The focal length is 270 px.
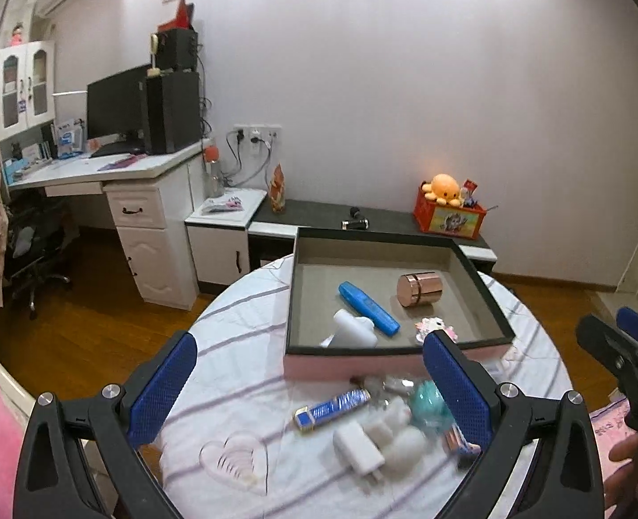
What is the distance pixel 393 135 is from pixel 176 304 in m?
1.364

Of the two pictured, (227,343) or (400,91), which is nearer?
(227,343)

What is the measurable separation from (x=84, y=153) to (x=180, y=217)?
1.067 meters

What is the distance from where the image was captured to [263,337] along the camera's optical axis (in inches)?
12.66

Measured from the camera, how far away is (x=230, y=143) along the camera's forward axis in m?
1.271

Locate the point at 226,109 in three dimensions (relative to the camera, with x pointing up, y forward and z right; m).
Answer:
(0.756, 1.177, -0.458)

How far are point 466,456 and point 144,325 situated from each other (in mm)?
1375

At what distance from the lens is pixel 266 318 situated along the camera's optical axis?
34.8cm

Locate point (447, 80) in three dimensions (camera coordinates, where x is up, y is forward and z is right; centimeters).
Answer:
(86.3, 101.8, 63.9)

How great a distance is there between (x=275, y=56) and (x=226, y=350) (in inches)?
50.77

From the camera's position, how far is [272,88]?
3.666 ft

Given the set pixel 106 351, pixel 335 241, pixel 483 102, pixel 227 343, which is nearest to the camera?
pixel 227 343

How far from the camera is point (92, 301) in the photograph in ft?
3.827

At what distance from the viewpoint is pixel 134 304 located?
3.994 ft

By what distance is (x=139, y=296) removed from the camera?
49.82 inches

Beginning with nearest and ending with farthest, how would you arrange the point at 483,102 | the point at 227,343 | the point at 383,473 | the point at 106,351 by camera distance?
the point at 383,473 < the point at 227,343 < the point at 106,351 < the point at 483,102

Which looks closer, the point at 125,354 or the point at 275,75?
the point at 125,354

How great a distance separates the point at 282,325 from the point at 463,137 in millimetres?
1353

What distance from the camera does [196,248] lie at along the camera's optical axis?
1194 millimetres

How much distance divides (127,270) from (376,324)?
1.667 metres

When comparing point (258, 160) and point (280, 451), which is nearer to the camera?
point (280, 451)

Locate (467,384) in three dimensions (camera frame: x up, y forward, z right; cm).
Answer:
(-4.1, 7.3, 4.9)

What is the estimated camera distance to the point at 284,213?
50.50 inches
